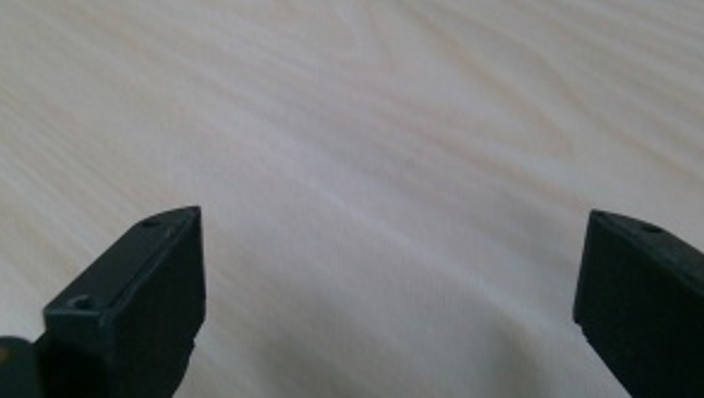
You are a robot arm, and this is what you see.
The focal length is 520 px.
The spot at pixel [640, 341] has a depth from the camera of 8 centimeters.
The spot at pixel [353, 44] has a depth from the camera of 16 centimeters.
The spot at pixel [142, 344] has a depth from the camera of 7 centimeters.
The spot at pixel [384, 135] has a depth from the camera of 15 centimeters.
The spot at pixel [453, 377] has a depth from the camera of 12 centimeters.
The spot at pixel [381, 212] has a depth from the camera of 13 centimeters.
